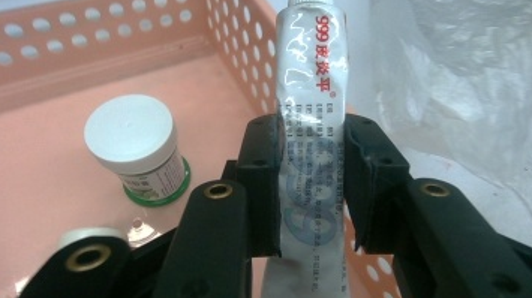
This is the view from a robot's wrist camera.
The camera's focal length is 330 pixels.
Query: The small white bottle seen at (129, 128), length end to end? Roughly is fine. Don't use digits.
Result: Sixty-three millimetres
Query: Hey, how wide's the small white bottle seen at (129, 128)? Roughly is fine. Don't use digits.
Result: Thirty-five millimetres
Query: Let me know the depth of the small white bottle seen at (129, 128). Roughly is fine. Don't use digits.
Result: One hundred fifty-four millimetres
